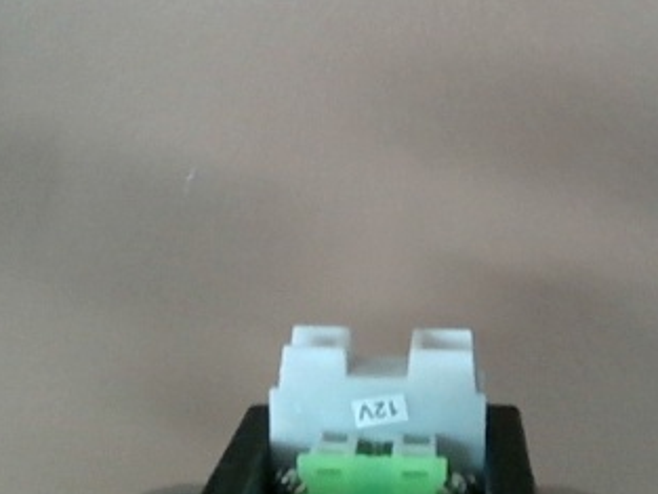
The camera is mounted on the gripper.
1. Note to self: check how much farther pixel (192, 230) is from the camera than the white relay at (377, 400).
Around 110 mm
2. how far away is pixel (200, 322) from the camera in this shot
Around 260 mm
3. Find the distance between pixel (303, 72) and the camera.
Around 231 mm
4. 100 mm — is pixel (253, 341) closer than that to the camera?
No
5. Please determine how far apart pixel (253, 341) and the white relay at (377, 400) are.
Around 123 mm
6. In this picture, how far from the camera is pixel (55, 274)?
Around 261 mm
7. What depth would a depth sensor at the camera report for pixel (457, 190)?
Around 236 mm
